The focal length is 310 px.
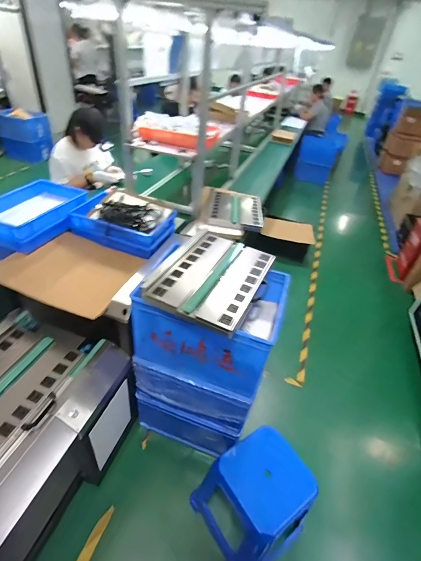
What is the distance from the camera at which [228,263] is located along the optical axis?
4.137 ft

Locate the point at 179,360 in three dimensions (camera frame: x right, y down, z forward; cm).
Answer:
(-12.2, 31.4, 120.6)

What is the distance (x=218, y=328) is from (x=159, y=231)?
676 millimetres

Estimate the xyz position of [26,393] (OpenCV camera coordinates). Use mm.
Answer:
(-610, 377, 1024)

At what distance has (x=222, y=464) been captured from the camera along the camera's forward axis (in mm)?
1122

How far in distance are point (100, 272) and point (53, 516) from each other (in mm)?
948

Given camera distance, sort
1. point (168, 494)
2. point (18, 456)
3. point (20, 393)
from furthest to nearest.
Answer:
point (168, 494), point (20, 393), point (18, 456)

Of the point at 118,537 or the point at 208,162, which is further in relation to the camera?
the point at 208,162

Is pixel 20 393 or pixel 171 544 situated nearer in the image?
pixel 20 393

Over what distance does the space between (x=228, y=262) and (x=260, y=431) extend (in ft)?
2.229

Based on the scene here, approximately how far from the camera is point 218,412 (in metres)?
1.281

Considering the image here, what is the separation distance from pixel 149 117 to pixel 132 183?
55.6 cm

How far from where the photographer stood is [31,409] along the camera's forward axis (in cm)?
100.3

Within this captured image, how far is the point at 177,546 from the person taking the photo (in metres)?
1.282

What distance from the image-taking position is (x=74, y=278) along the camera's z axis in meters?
1.325

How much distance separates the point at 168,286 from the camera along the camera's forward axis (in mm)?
1072

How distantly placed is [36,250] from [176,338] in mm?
696

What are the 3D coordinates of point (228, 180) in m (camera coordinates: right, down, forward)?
(0.153, -0.841, 2.582)

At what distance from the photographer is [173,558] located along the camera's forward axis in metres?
1.242

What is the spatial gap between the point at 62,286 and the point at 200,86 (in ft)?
5.856

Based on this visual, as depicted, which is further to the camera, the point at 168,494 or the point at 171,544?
the point at 168,494

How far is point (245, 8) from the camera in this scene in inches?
47.27

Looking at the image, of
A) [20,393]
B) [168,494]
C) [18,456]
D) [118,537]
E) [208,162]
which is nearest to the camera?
[18,456]
